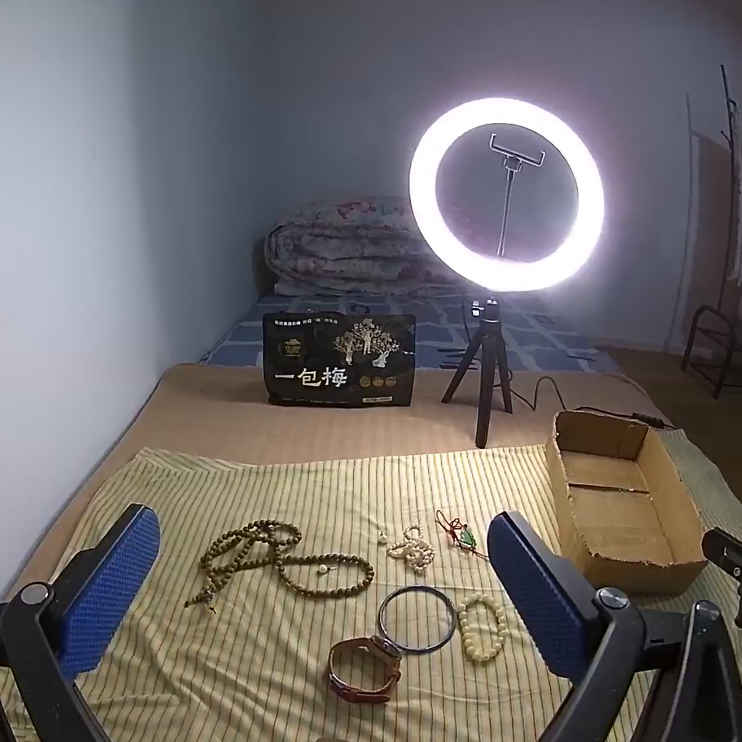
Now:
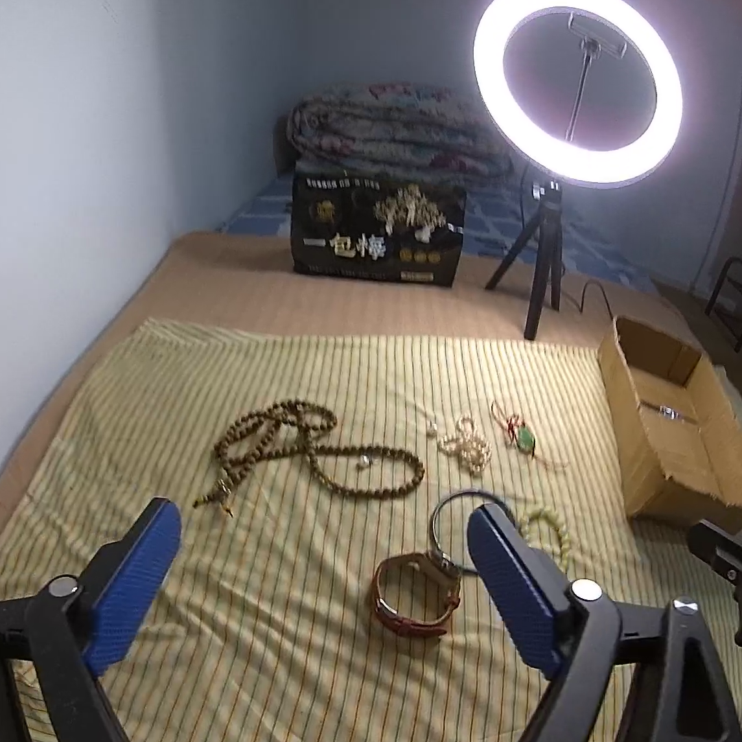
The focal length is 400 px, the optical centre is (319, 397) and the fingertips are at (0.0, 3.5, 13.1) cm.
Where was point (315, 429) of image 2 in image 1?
[283, 544]
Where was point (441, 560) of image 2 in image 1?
[384, 643]
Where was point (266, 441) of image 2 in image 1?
[242, 555]
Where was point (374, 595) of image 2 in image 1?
[328, 671]
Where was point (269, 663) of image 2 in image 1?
[245, 724]
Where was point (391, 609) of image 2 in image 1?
[342, 681]
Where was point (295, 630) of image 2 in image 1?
[266, 699]
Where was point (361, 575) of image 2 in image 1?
[319, 657]
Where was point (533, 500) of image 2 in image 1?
[471, 589]
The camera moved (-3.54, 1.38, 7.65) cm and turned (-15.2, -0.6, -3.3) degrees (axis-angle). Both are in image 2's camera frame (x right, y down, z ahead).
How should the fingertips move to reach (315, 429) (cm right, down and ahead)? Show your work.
In image 1: (283, 544)
Lens distortion: too large to triangulate
Estimated depth ≈ 33.4 cm
Right of the camera = (x - centre x) × depth / focal length = (315 - 319) × 33.4 / 400 = -0.3 cm
Down from the camera = (y - centre y) × depth / focal length = (429 - 397) × 33.4 / 400 = 2.7 cm
Offset = (right, down, depth) - fingertips = (-0.3, 2.7, 33.4) - (0.0, 3.5, 13.1) = (-0.3, -0.8, 20.3) cm
If I closed now, would that point be between the fingertips? no
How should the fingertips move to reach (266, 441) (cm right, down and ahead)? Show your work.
In image 1: (242, 555)
Lens distortion: too large to triangulate
Estimated depth ≈ 32.2 cm
Right of the camera = (x - centre x) × depth / focal length = (266 - 319) × 32.2 / 400 = -4.3 cm
Down from the camera = (y - centre y) × depth / focal length = (441 - 397) × 32.2 / 400 = 3.5 cm
Offset = (right, down, depth) - fingertips = (-4.3, 3.5, 32.2) - (0.0, 3.5, 13.1) = (-4.3, 0.0, 19.1) cm
If I closed now, would that point be between the fingertips? no
